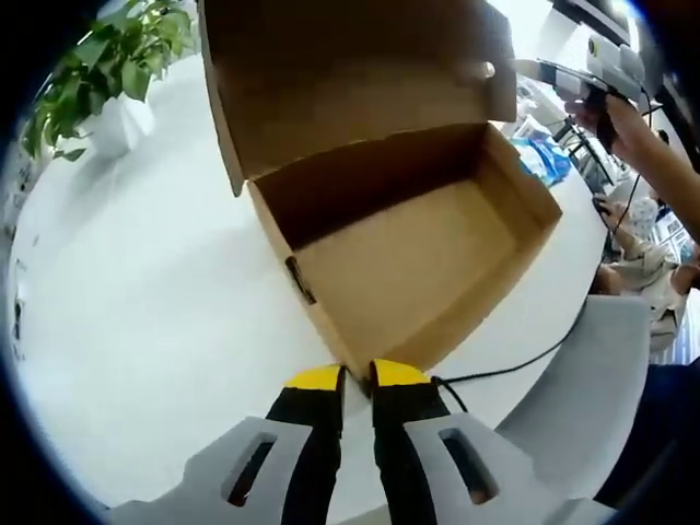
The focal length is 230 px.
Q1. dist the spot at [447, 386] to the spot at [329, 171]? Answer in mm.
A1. Roughly 222mm in a straight line.

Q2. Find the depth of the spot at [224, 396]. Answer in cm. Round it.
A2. Close to 15cm.

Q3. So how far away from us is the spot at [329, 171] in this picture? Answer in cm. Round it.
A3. Close to 17cm.

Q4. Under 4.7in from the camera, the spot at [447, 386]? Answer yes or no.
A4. no

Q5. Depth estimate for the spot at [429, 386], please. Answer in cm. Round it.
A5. 8cm or so.

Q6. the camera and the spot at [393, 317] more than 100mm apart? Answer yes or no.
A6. yes

